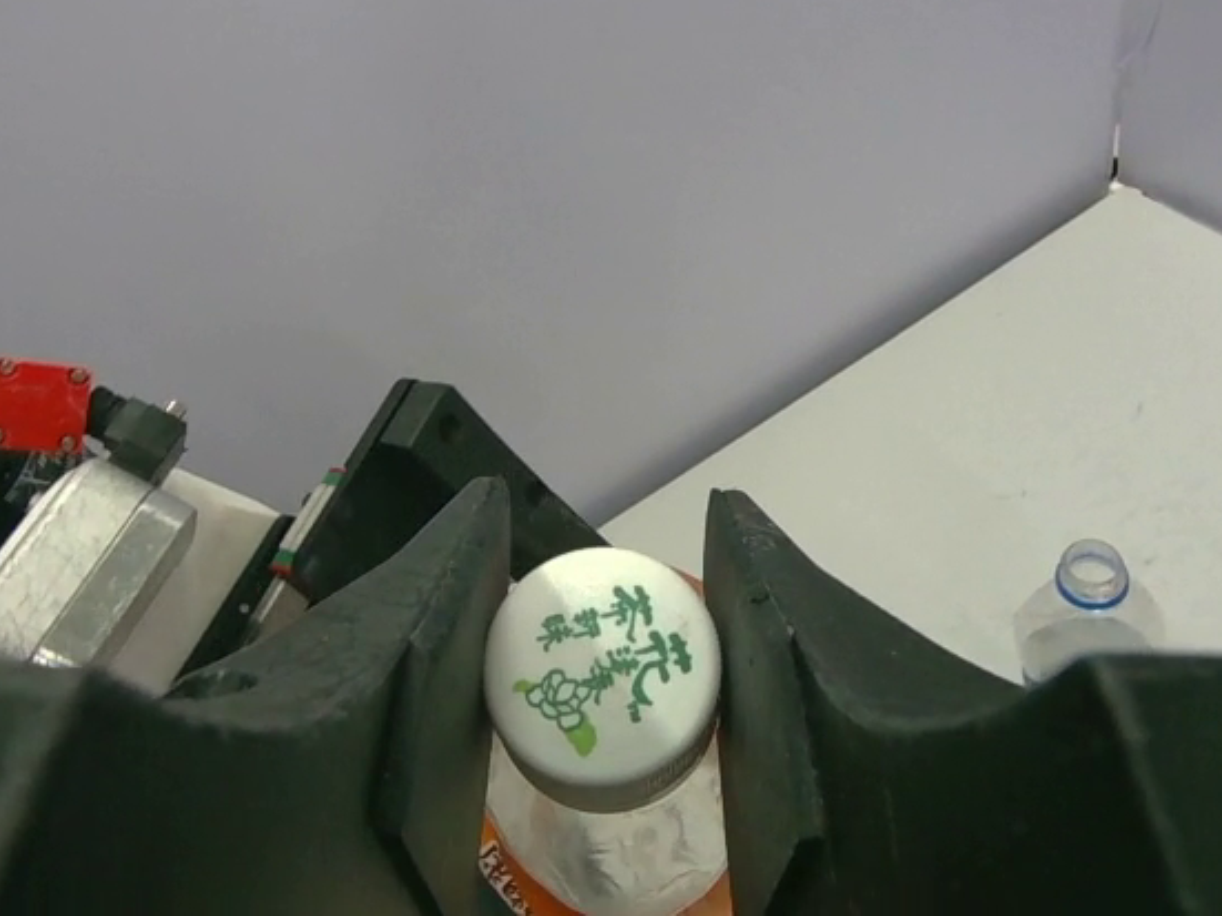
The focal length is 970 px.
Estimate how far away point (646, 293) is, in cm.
71.6
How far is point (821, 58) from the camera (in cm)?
67.3
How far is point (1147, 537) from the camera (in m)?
0.67
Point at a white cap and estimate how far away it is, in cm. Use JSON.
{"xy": [602, 670], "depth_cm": 11.0}
